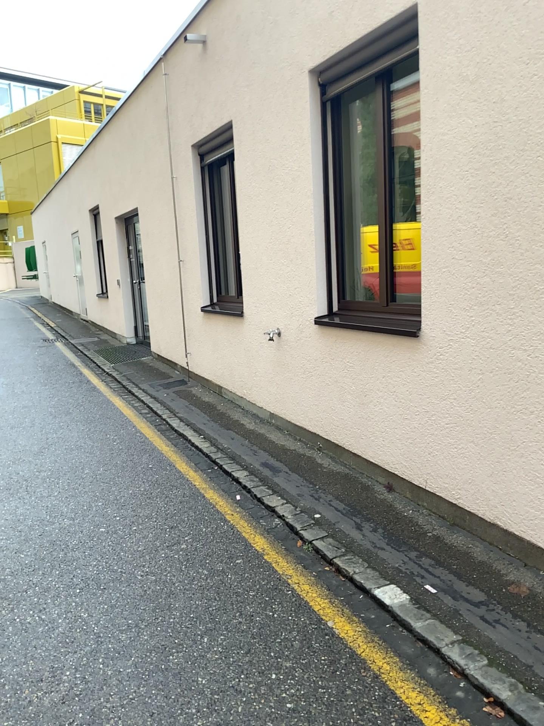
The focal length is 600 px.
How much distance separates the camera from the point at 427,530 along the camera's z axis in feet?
10.7

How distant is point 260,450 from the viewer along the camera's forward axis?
15.3 ft

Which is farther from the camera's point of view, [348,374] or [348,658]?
[348,374]

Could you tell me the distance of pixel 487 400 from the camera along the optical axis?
2986 millimetres

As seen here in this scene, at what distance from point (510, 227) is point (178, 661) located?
2.30 metres

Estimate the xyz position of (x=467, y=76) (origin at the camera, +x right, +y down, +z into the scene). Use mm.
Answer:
(936, -1324, 2865)

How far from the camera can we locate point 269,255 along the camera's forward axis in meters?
4.98

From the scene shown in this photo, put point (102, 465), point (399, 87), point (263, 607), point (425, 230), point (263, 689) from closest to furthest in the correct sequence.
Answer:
point (263, 689) < point (263, 607) < point (425, 230) < point (399, 87) < point (102, 465)

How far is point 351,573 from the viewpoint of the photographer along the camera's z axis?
295 cm

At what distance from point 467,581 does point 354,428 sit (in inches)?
59.5

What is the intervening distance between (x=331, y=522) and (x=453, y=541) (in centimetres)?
70

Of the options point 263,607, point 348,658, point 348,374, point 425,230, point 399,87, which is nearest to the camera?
point 348,658

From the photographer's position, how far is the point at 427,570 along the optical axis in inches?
114

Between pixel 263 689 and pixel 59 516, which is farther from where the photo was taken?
pixel 59 516

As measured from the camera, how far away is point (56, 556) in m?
3.16

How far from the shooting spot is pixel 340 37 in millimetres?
3805

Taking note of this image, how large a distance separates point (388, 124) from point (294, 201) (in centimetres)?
104

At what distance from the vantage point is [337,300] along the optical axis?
171 inches

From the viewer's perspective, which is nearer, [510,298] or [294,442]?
[510,298]

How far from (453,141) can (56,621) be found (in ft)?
9.49

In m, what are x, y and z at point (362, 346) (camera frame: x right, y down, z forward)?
(0.60, -0.06, 3.96)

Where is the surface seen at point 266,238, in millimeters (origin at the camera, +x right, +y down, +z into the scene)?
(-37, -964, 4973)

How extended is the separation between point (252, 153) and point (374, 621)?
3.71 m
